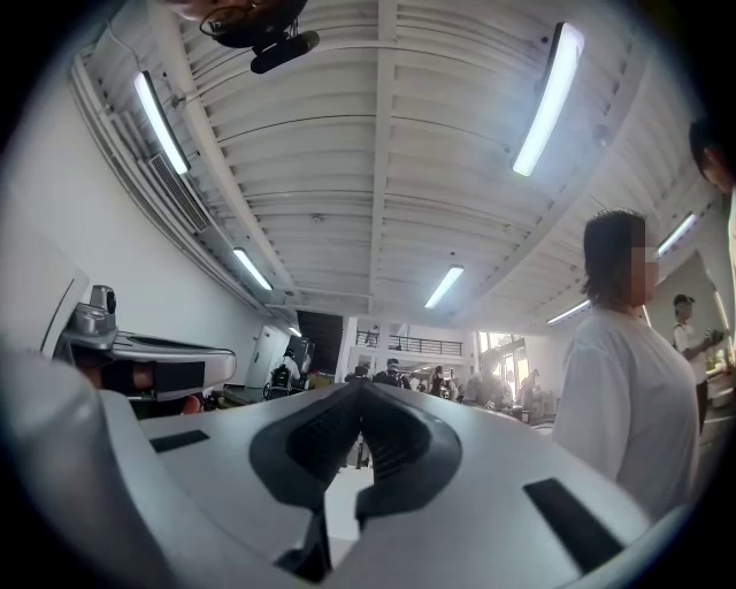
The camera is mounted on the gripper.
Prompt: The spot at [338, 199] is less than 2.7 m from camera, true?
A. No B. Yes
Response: B.

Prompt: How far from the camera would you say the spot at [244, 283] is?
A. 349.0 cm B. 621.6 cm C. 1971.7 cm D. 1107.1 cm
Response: A.

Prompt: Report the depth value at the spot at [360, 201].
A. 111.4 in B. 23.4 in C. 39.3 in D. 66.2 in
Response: D.

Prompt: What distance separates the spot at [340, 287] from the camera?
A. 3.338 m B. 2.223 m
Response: A.

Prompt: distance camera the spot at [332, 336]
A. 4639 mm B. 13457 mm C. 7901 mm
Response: A.

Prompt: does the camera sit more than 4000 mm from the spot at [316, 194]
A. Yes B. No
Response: B.

